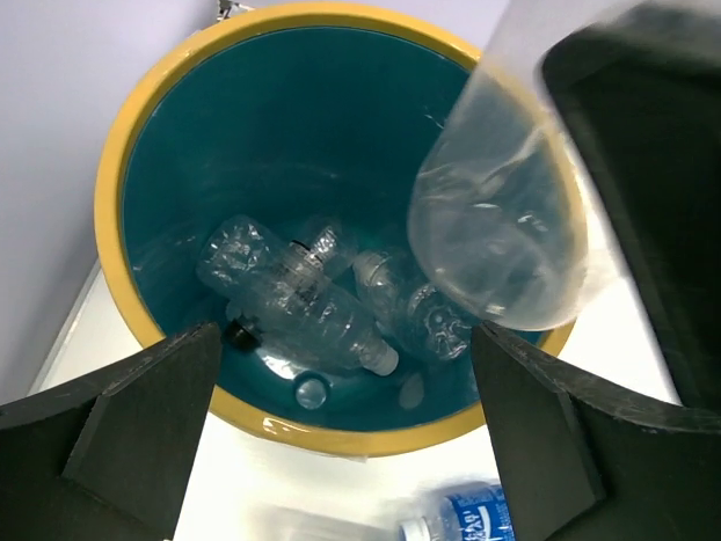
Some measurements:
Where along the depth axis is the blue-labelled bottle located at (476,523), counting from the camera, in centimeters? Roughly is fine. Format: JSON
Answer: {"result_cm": 38}
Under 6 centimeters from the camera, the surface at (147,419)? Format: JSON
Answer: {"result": false}
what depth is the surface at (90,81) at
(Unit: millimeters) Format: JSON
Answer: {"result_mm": 401}
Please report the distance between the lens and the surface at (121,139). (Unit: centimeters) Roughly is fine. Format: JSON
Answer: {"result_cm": 20}
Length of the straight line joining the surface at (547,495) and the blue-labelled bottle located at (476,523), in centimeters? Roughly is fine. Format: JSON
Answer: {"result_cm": 35}
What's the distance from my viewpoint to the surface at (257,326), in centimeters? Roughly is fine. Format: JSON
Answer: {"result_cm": 41}
